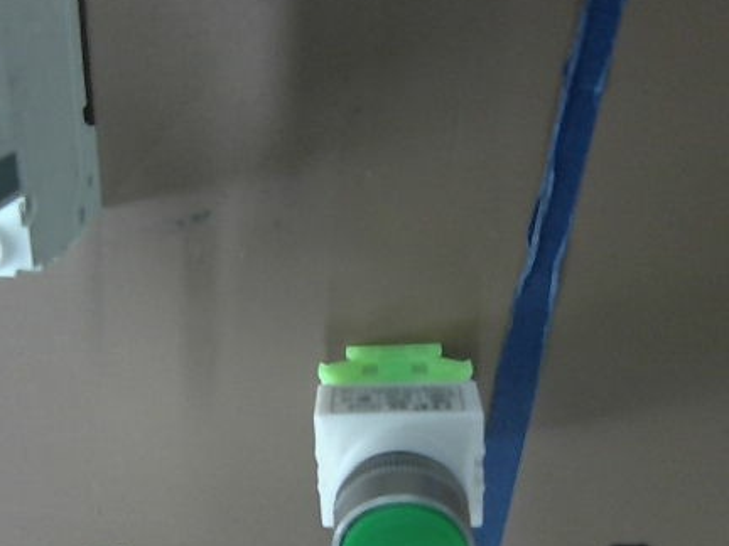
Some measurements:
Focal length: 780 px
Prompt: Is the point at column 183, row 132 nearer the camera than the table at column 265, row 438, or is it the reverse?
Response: The point at column 183, row 132.

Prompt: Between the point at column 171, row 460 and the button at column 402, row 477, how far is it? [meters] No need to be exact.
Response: 0.09 m.

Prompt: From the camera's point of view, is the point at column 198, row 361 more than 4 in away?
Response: Yep.

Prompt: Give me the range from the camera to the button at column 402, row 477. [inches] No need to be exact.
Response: 6 in.

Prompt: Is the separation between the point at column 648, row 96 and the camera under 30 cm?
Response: Yep.

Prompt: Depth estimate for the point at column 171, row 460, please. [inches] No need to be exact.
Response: 8 in.

